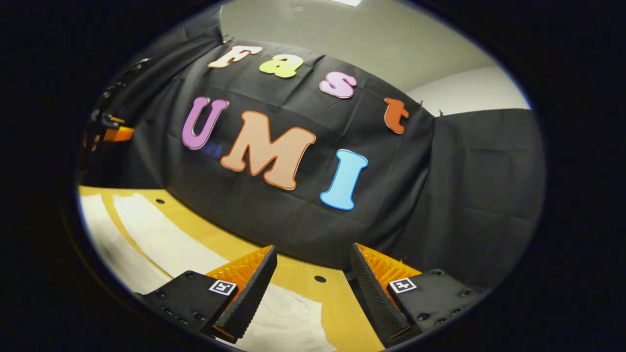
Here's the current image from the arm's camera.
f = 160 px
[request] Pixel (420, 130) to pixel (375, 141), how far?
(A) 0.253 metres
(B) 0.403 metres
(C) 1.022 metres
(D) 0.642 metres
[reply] (B) 0.403 metres
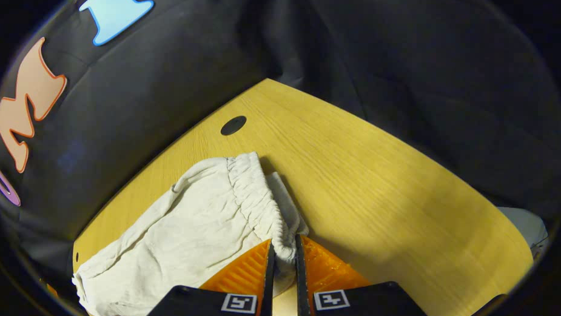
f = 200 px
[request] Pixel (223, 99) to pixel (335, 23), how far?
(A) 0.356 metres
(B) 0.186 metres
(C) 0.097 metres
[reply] (A) 0.356 metres
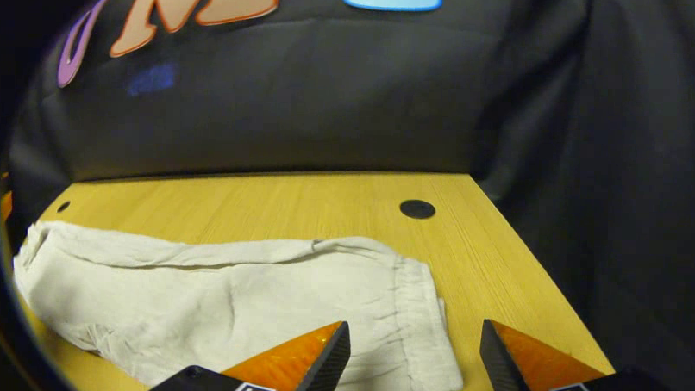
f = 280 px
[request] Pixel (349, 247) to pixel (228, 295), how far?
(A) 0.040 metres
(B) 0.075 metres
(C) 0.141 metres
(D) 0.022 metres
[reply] (C) 0.141 metres
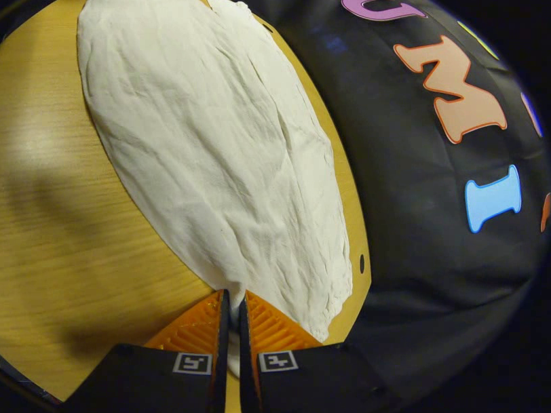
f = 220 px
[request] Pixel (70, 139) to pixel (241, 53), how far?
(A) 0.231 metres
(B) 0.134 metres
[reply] (A) 0.231 metres
